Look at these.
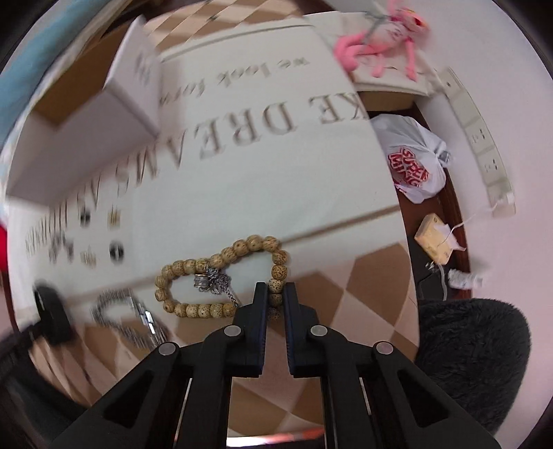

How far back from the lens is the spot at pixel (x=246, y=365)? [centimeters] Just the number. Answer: 6.3
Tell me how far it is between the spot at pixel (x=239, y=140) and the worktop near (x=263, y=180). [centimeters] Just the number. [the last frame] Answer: 3.5
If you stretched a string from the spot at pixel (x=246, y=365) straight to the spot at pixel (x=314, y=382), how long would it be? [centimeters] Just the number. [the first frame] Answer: 9.3
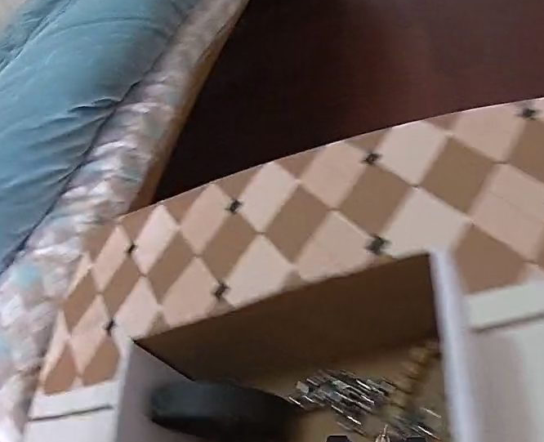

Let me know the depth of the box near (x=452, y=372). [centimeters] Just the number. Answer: 16.4
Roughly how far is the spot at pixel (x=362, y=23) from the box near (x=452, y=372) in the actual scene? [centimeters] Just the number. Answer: 158.6
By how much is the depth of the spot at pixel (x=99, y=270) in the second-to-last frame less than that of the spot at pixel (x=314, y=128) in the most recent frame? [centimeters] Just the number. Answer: 114.5
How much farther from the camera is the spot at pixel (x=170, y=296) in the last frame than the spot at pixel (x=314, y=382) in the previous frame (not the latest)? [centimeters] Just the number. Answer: 27.4
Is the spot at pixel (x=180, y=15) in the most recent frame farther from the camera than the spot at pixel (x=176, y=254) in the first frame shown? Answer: Yes
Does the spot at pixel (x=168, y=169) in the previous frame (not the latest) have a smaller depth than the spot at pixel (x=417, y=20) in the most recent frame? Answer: Yes
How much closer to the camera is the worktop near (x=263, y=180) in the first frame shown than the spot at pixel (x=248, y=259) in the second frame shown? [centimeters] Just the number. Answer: 23.7
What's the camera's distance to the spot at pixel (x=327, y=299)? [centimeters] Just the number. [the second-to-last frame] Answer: 12.9
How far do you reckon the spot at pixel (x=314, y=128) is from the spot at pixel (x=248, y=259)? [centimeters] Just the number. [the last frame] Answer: 94.9
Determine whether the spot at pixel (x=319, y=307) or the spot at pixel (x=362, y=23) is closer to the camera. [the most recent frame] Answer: spot at pixel (x=319, y=307)
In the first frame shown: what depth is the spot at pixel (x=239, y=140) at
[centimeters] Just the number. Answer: 13.8
